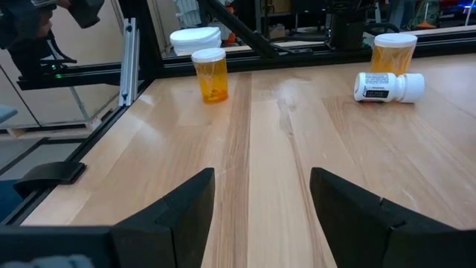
Explaining to a person looking back at the camera: is the white bottle at (384, 88) on their left or right relative to the white cap at (209, 55)?
left

Which would be the incorrect pick if the instruction was 'take the one on the right in this view', the white cap at (209, 55) or the white bottle at (384, 88)?
the white cap

